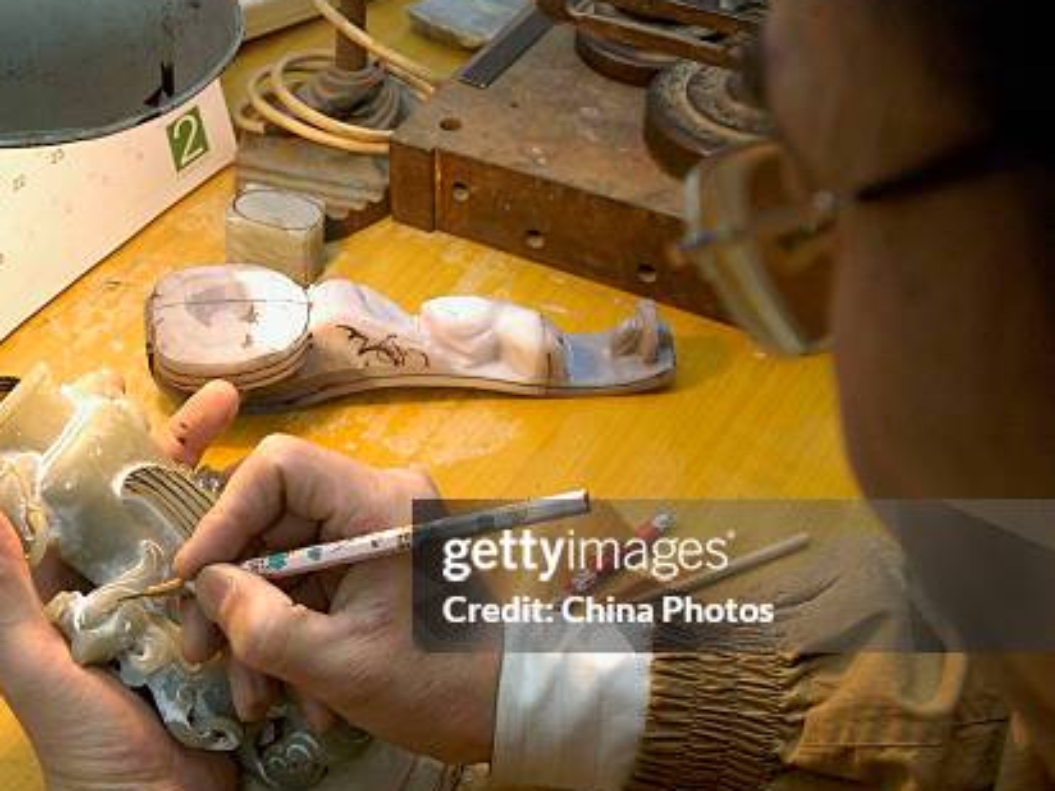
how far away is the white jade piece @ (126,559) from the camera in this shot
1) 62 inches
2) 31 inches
2
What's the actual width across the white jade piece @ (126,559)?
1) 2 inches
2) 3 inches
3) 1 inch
2
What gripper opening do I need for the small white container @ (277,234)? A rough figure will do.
2 inches
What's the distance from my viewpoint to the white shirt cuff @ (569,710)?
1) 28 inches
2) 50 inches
1
